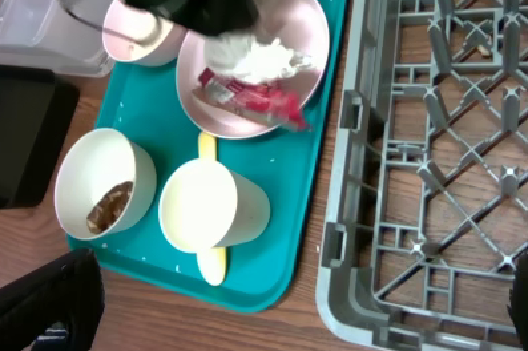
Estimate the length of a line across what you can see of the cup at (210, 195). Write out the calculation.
Real size ≈ 7.3 cm
Opposite edges: (203, 159), (221, 246)
Size in pixels = sqrt((221 - 203)^2 + (246 - 159)^2) = 89 px
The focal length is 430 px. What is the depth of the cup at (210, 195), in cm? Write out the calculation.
Depth = focal length * real size / size in pixels = 430 * 7.3 / 89 = 35.3 cm
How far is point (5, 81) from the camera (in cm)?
67.0
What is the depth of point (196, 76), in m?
0.50
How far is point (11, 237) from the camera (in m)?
0.56
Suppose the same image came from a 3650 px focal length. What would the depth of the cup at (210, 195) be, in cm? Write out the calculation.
Depth = focal length * real size / size in pixels = 3650 * 7.3 / 89 = 299.4 cm
